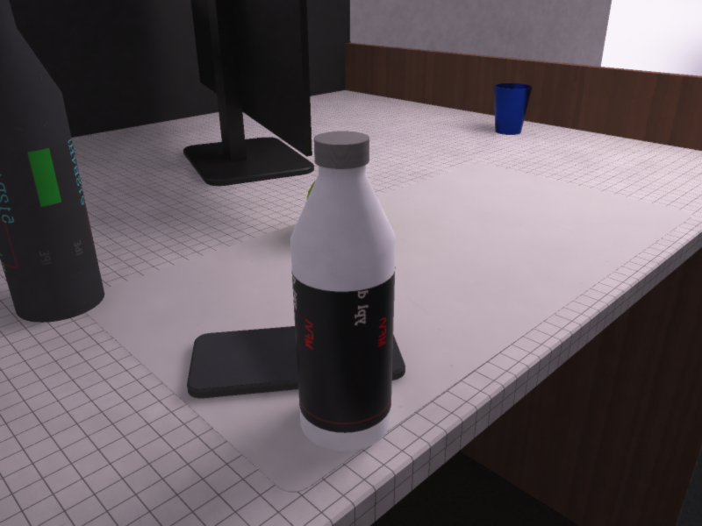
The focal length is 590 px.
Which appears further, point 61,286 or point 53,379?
point 61,286

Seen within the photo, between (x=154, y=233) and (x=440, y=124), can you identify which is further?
(x=440, y=124)

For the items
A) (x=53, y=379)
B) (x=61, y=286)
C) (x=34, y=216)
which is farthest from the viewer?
(x=61, y=286)

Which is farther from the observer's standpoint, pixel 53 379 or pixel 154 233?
pixel 154 233

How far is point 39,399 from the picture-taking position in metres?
0.42

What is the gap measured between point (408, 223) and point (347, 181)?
412mm

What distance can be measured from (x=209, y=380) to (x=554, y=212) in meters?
0.51

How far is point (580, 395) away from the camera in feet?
4.39

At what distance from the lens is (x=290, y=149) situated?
1.00 meters

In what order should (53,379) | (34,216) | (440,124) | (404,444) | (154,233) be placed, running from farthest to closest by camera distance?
(440,124)
(154,233)
(34,216)
(53,379)
(404,444)

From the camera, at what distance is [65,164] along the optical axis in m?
0.49

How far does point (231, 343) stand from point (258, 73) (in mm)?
457

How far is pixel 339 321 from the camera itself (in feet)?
1.10

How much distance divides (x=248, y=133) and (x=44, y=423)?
0.82 metres

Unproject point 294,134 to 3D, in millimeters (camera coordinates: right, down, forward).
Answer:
(-68, -154, 709)

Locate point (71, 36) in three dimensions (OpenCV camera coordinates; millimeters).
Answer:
(-504, -409, 1071)

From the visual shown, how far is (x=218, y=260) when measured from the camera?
0.63 metres

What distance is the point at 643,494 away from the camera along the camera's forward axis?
51.20 inches

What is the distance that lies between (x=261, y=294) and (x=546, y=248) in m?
0.32

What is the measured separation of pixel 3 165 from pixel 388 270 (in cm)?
32.4

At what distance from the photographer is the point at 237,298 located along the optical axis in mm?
555

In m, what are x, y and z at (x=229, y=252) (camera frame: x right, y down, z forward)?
(-0.133, -0.011, 0.648)

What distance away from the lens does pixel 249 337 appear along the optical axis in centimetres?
47.9
